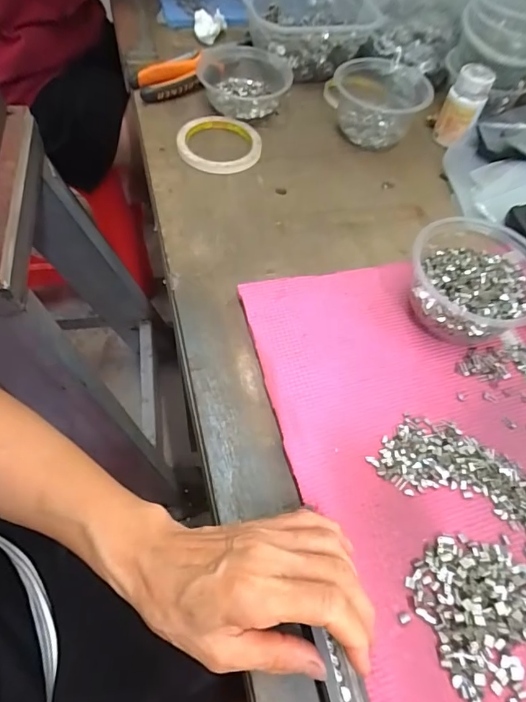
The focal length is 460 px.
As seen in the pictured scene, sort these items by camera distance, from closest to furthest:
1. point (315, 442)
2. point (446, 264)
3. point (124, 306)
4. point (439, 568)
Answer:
point (439, 568)
point (315, 442)
point (446, 264)
point (124, 306)

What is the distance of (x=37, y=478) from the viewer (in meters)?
0.296

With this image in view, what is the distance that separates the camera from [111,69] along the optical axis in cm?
80.6

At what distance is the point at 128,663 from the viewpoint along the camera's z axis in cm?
49.7

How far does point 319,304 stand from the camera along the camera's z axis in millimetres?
418

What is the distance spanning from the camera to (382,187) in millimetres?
536

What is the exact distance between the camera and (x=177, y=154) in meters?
0.532

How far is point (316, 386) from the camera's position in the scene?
1.231 ft

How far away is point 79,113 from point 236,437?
0.802 m

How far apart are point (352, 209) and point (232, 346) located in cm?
22.8

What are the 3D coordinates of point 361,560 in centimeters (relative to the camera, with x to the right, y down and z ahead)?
(6.7, 14.1, 31.0)

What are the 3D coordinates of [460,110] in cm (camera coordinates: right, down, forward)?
(23.6, -28.6, 54.9)

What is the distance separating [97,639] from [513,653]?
1.389 feet

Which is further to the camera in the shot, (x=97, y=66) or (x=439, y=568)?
(x=97, y=66)

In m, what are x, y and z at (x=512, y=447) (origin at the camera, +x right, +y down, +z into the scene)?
(0.195, 0.076, 0.361)

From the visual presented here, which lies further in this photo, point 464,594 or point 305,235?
point 305,235

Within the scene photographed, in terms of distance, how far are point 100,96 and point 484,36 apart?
643 mm

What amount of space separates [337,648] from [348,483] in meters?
0.105

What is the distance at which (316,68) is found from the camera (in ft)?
2.036

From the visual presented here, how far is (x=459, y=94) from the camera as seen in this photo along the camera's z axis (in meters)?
0.537

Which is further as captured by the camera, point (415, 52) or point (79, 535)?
point (415, 52)

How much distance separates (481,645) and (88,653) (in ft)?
1.355

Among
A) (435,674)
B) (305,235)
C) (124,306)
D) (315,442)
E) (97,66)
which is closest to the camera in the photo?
(435,674)
